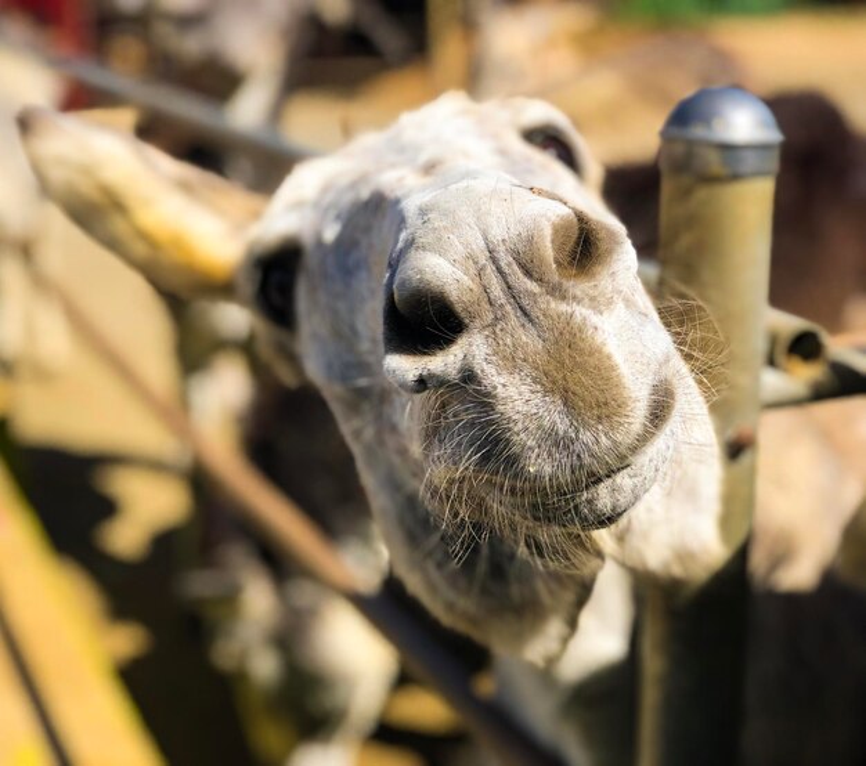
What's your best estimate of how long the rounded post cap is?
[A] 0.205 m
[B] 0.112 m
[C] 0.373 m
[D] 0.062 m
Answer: D
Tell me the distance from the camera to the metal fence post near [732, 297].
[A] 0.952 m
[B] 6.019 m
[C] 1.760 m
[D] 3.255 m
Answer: A
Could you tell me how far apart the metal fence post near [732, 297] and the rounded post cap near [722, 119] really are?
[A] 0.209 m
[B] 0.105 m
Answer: B
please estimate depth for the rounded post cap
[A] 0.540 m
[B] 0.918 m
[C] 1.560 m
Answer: B
